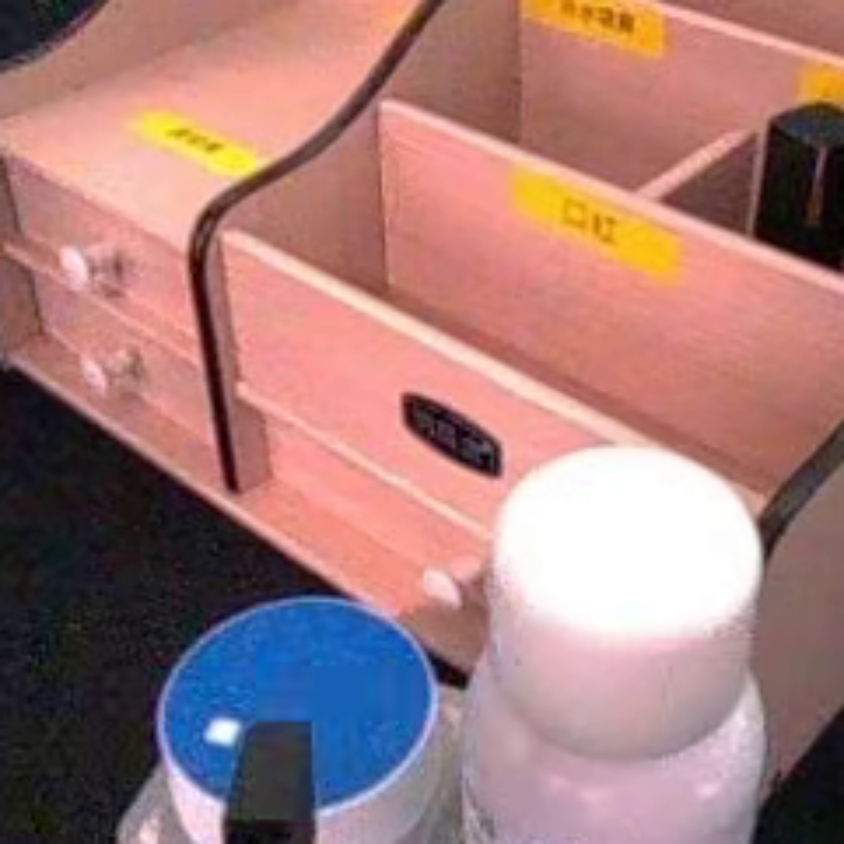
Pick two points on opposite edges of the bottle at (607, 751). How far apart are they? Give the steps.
Real size: about 4.2 cm
Edge pixels: (464, 751), (765, 751)
Size in the image = 765 - 464 = 301 px
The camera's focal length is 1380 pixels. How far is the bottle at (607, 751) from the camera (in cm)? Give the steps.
Depth = focal length * real size / size in the image = 1380 * 4.2 / 301 = 19.3 cm
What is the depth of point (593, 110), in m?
0.401
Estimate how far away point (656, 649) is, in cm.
16.8
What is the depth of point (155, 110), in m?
0.413
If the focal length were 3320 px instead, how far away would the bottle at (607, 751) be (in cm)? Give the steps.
Depth = focal length * real size / size in the image = 3320 * 4.2 / 301 = 46.3 cm
